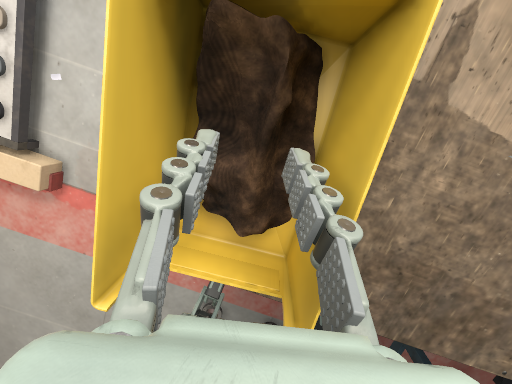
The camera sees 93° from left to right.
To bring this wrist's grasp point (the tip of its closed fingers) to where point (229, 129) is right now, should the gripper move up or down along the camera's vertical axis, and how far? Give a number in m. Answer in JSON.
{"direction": "up", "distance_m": 0.043}

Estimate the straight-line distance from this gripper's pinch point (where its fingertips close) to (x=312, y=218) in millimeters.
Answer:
57

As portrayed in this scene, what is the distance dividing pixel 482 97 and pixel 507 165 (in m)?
0.074

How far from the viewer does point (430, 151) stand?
24.3 centimetres

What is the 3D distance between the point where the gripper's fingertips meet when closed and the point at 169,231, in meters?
0.080

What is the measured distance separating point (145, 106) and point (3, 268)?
153.0 centimetres

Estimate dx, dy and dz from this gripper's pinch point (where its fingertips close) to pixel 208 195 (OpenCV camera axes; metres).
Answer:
(-0.044, 0.018, 0.091)

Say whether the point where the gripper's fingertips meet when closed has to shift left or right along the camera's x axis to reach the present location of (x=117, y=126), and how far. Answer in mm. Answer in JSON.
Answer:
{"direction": "left", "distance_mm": 79}

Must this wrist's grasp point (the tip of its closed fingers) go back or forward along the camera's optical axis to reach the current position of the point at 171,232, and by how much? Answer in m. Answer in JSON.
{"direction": "back", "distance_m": 0.067}

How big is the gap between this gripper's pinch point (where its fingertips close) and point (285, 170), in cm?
2.6

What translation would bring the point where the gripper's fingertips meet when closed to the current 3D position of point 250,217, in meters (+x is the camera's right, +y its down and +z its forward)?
(-0.003, 0.040, 0.094)

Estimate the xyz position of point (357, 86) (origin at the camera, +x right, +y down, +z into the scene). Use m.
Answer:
(0.076, -0.078, 0.182)

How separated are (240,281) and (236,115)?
0.495ft

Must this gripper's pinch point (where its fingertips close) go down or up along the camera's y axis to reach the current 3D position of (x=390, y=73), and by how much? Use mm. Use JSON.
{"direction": "up", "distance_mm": 50}

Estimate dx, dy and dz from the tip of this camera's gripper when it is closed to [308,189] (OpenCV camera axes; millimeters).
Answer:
(29, 13, -25)

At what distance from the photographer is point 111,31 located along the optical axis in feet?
0.392

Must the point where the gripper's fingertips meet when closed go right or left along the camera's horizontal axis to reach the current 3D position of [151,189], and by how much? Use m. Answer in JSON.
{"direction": "left", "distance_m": 0.037}

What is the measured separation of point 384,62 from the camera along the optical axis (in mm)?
145

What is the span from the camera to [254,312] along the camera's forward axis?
1.114 m

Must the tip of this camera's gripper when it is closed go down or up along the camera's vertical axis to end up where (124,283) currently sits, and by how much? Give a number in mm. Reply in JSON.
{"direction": "down", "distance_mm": 39}
